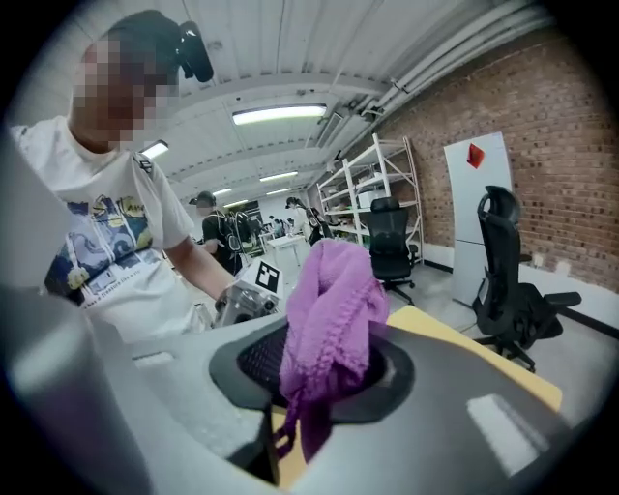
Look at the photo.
- distance camera the spot at (444, 307)
(Unit: metres) Tell me briefly.
- Approximately 1.06 m.
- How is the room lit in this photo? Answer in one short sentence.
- Long, bright ceiling lights illuminate the room.
- Please give distance of the spot at (193, 154) from the spot at (252, 205). (Unit: metres) Tell me briefly.
- About 2.75 m.
- How much distance separates the camera from the cloth @ (329, 309) (metres)? Answer in a sentence.
- The depth is 0.07 m.
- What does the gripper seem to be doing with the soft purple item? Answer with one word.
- Holding
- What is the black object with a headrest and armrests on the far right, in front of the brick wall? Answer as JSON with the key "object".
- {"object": "office chair"}
- What's the z-distance of the spot at (431, 269) from the camera (metres)? Tell me briefly.
- 1.67 m.
